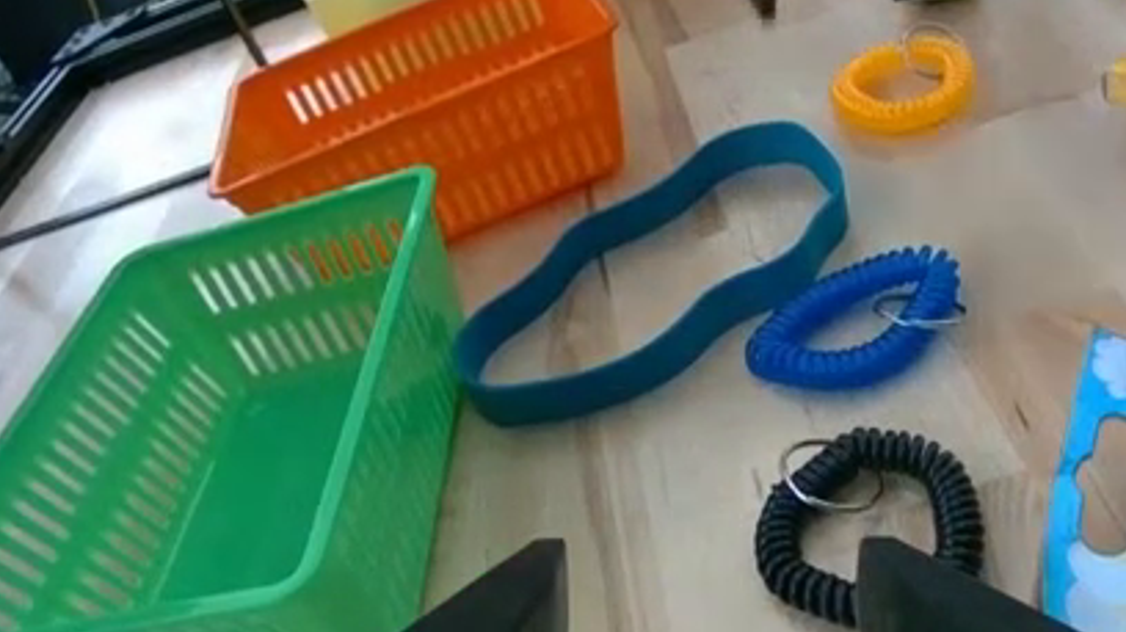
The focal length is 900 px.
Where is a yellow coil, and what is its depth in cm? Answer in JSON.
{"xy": [939, 59], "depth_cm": 31.8}
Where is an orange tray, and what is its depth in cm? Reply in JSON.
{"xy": [467, 89], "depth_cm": 29.6}
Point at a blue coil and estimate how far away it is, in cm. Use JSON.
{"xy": [785, 362], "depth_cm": 23.6}
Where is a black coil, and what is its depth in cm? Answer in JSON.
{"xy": [884, 451], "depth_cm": 20.6}
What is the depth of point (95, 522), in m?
0.244
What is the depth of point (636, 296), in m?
0.288
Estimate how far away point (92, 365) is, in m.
0.260
